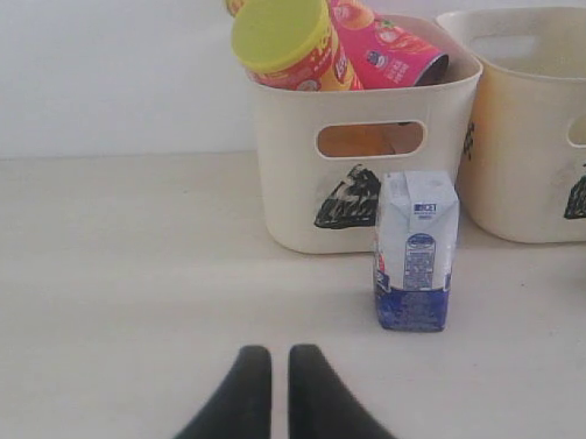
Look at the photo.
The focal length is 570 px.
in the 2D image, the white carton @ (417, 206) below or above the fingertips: above
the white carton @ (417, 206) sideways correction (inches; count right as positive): +3.1
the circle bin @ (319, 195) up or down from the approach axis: down
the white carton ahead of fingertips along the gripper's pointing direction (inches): 9.2
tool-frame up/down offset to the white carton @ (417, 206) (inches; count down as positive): +0.9
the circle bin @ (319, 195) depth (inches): 17.6
